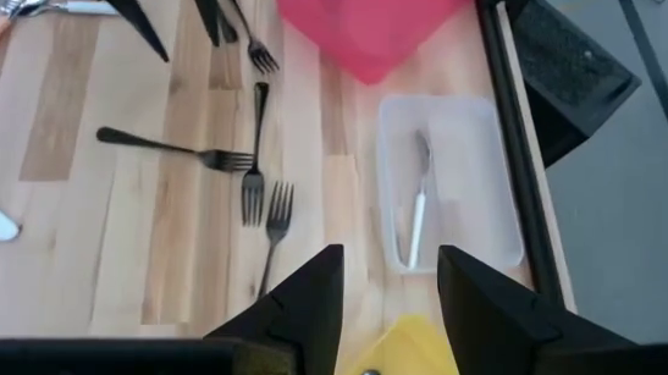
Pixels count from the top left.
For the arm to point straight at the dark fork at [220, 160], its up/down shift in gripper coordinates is 6.0cm down.
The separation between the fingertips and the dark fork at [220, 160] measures 36.0cm.
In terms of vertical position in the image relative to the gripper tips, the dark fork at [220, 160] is further up.
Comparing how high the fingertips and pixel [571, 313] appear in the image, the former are higher.
